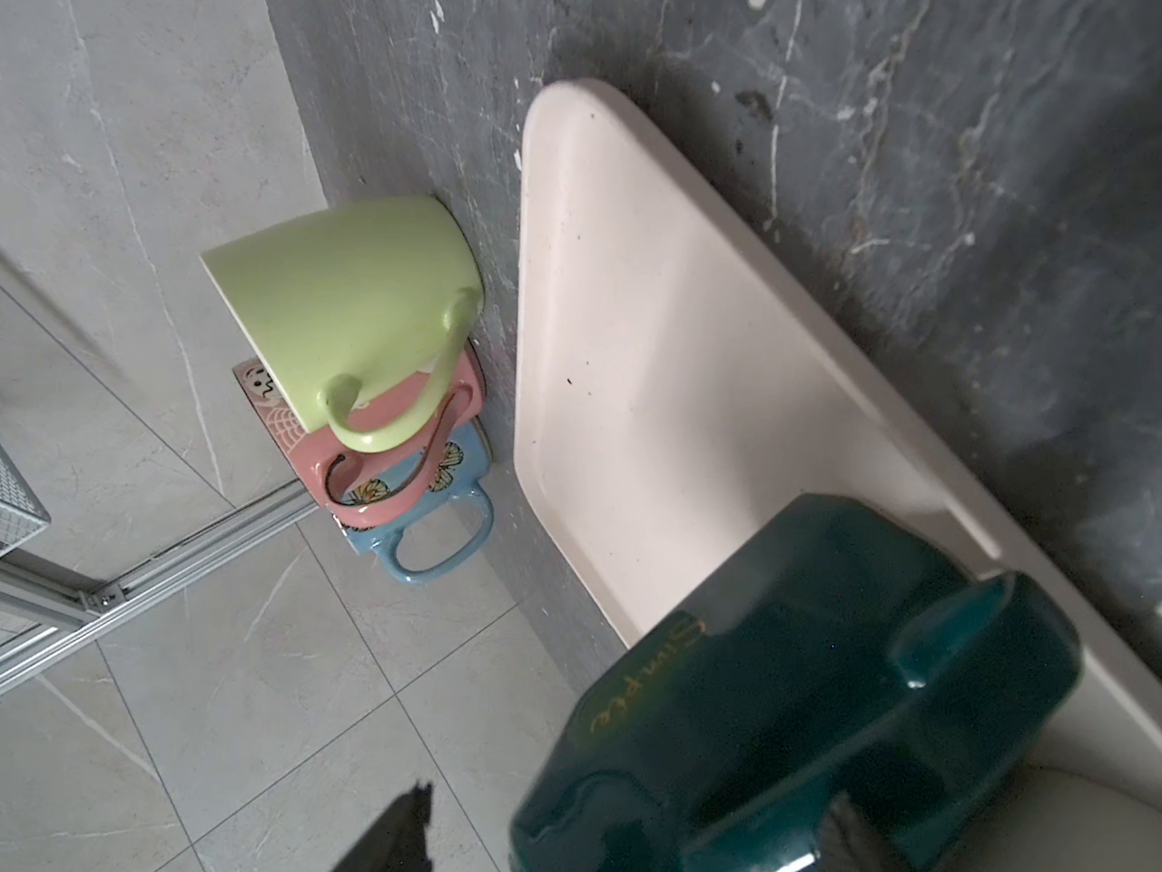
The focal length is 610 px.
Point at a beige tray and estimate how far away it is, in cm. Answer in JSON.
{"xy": [701, 400], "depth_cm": 19.4}
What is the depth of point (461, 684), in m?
0.79
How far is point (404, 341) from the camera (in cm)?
28.0
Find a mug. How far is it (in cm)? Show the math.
Position in the image: (349, 290)
Edge pixels: (267, 369), (471, 250)
Apparent span = sqrt((471 - 267)**2 + (369 - 250)**2) = 236 px
Physical span ~ 10.3 cm
Depth = focal length * physical span / apparent span = 610 * 10.3 / 236 = 26.6 cm
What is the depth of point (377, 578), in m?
0.82
